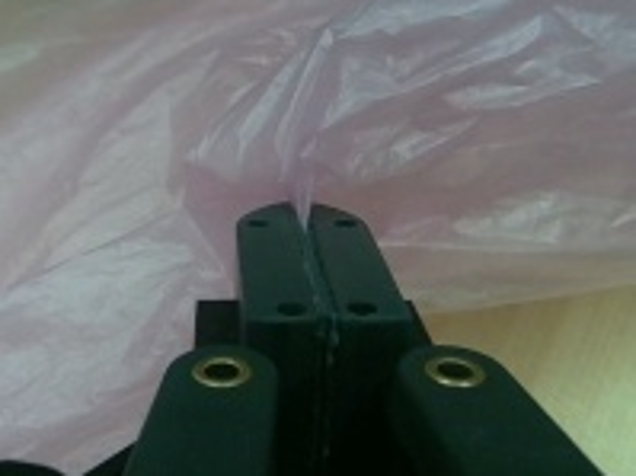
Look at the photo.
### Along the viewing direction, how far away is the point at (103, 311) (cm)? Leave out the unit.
14.5

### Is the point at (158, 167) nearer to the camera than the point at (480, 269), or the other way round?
point at (480, 269)

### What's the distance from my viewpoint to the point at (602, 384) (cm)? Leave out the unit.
14.3

